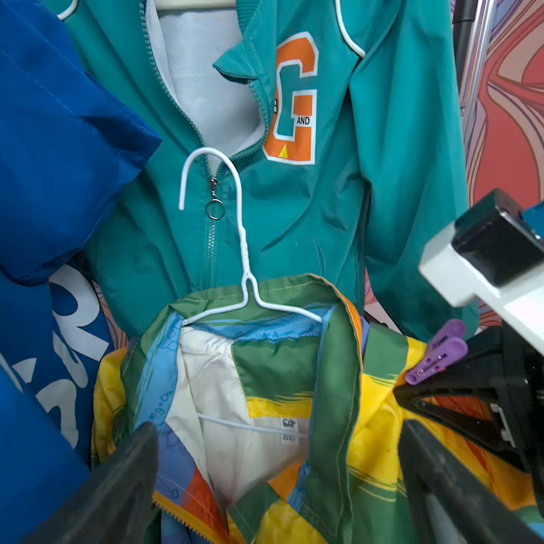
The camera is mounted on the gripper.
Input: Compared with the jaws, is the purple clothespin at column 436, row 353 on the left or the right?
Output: Right.
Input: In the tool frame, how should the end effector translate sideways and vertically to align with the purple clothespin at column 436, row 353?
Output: 9.9cm right and 4.3cm down.
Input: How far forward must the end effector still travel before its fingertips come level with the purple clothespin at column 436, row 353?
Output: 8.6cm.
